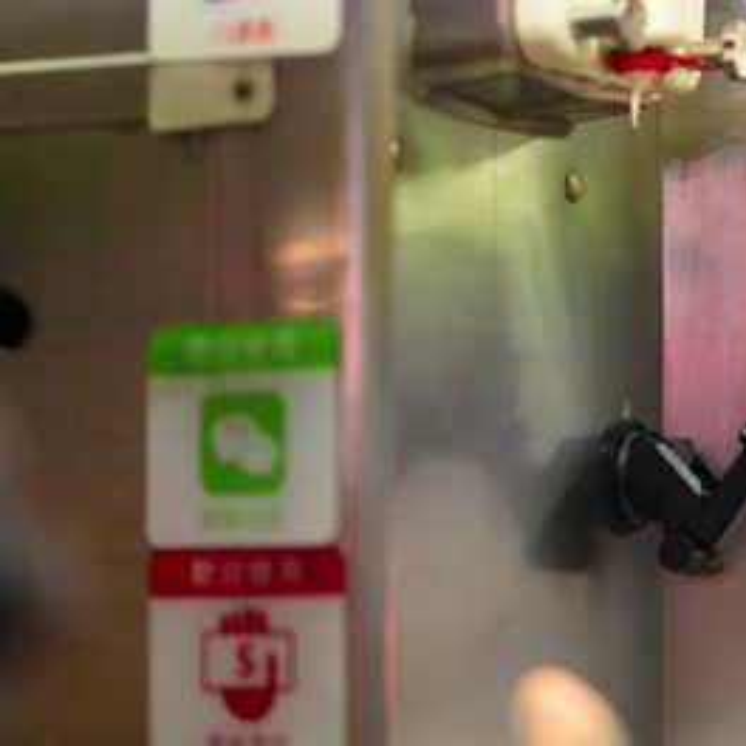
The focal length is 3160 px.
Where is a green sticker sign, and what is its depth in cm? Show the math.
Location: (244, 433)
Opposite edges: (230, 543), (255, 323)
Size in pixels = sqrt((255 - 230)**2 + (543 - 323)**2) = 221 px
Physical size ~ 10.2 cm
Distance from the camera = focal length * physical size / size in pixels = 3160 * 10.2 / 221 = 145.8 cm
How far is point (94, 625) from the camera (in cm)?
149.3
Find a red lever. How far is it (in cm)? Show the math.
Location: (654, 60)
Opposite edges: (608, 60), (702, 60)
Size in pixels = 702 - 608 = 94 px
Physical size ~ 4.5 cm
Distance from the camera = focal length * physical size / size in pixels = 3160 * 4.5 / 94 = 151.3 cm
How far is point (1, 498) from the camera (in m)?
1.521
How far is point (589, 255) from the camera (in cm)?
164.5
